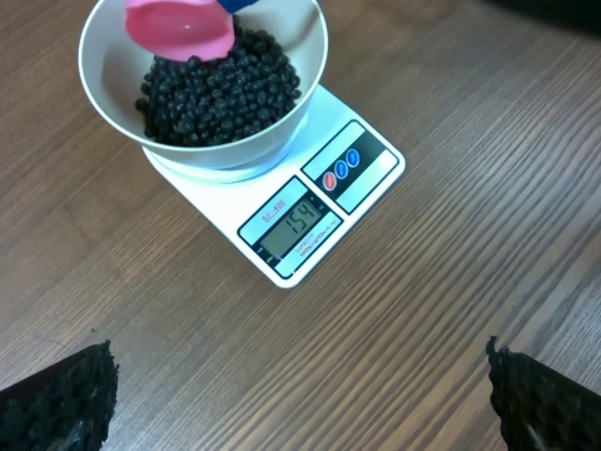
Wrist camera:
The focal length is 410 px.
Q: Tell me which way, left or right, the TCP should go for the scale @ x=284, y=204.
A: The scale @ x=284, y=204? left.
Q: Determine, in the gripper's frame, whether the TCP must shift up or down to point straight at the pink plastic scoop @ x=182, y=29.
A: Move the gripper up.
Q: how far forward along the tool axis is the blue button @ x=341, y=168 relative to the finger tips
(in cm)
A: I'd say 25 cm.
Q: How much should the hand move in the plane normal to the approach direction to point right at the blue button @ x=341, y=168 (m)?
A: Shift 0.02 m to the right and 0.03 m down.
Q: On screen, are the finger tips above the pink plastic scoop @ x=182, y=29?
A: No.
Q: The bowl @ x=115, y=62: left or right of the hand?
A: That's left.
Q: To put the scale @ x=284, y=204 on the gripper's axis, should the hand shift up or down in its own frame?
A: In the gripper frame, pointing straight at the scale @ x=284, y=204 requires the gripper to move down.
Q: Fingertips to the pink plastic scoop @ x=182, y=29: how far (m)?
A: Distance is 0.27 m.
